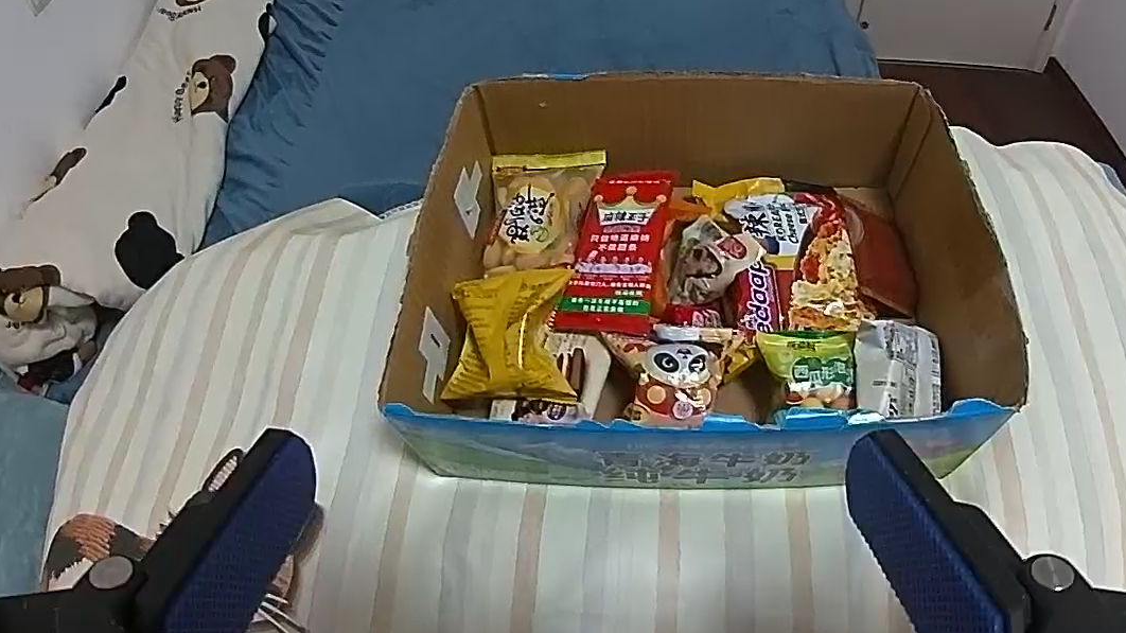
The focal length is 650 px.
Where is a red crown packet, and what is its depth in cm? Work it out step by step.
Location: (621, 250)
Opposite edges: (578, 244), (660, 258)
Apparent span = sqrt((660 - 578)^2 + (258 - 244)^2) = 83 px
Actual span ≈ 5.6 cm
Depth = focal length * actual span / apparent span = 650 * 5.6 / 83 = 43.9 cm
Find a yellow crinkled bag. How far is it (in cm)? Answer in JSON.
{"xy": [507, 337], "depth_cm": 36.3}
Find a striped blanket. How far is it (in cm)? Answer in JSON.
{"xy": [680, 574], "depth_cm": 33.4}
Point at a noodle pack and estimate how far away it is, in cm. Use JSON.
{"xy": [823, 266], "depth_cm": 40.4}
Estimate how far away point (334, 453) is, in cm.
38.8
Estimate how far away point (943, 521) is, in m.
0.076
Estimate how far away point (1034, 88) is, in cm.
185.0
